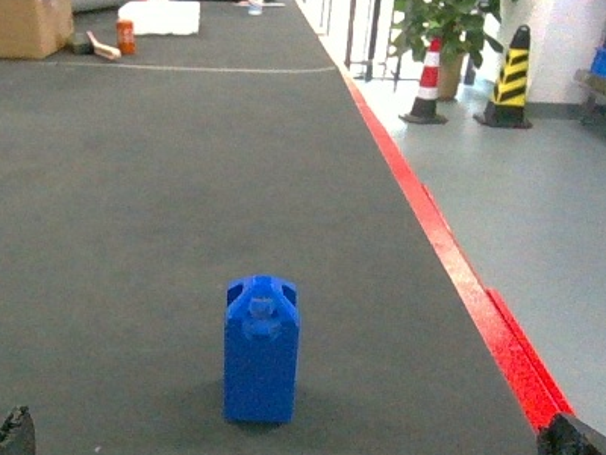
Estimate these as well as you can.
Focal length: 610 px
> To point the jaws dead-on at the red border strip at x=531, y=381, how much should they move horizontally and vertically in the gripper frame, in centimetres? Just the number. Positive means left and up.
[-20.5, -21.4]
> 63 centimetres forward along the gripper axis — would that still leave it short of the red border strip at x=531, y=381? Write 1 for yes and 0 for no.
0
